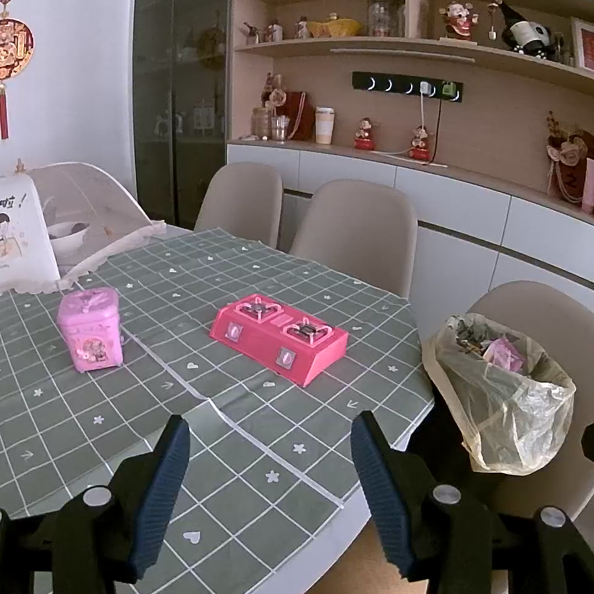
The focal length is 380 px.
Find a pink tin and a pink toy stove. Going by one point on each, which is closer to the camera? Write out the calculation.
Pink tin: at (90, 337), depth ≈ 44.3 cm
Pink toy stove: at (279, 340), depth ≈ 49.8 cm
Depths: 44.3 < 49.8
Answer: pink tin
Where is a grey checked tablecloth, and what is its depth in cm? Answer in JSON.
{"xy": [24, 420], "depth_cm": 38.8}
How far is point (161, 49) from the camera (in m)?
1.595
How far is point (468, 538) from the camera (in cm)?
6.0
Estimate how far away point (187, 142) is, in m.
1.770
